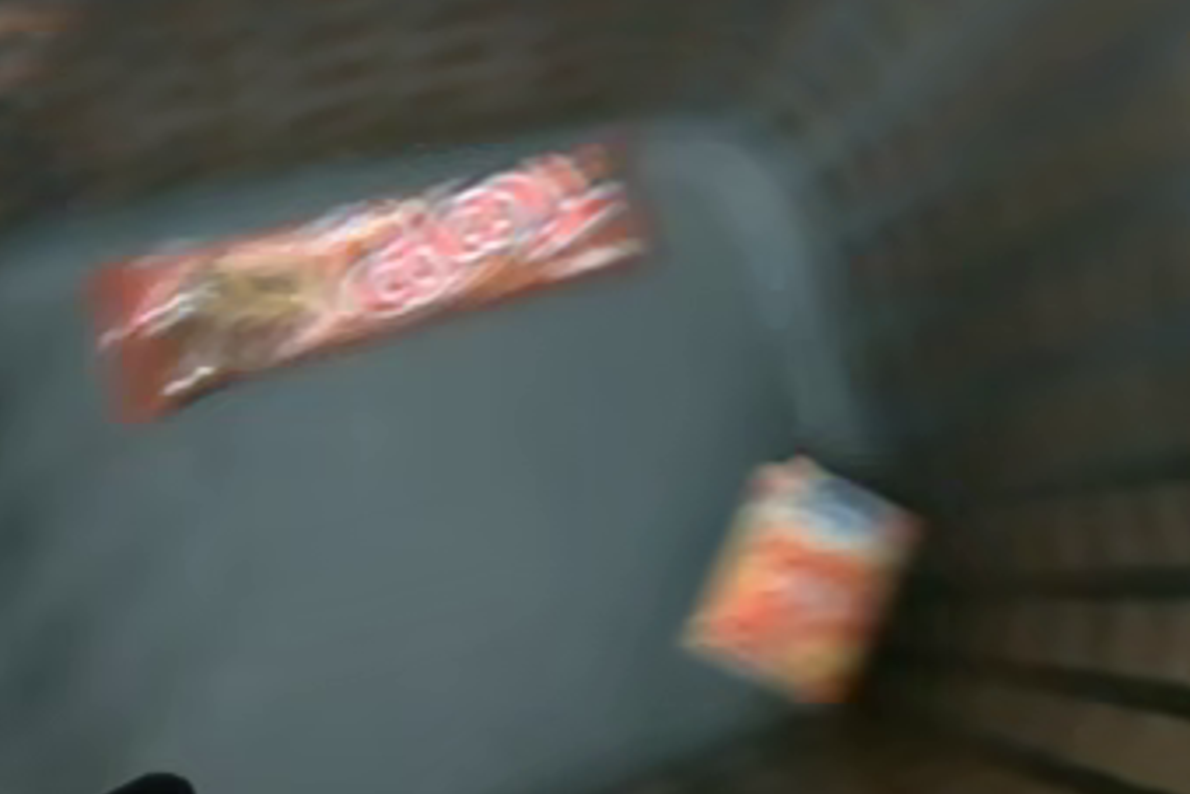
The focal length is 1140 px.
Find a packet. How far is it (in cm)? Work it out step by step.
Position in the image: (215, 313)
Edges: (102, 351), (620, 179)
Size in pixels = sqrt((620 - 102)^2 + (351 - 179)^2) = 546 px
Real size ≈ 17.9 cm
Depth = focal length * real size / size in pixels = 1140 * 17.9 / 546 = 37.4 cm
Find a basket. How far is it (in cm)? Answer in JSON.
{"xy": [999, 57], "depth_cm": 33.0}
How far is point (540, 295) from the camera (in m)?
0.406
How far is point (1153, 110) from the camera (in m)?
0.293
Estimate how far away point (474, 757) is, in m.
0.377
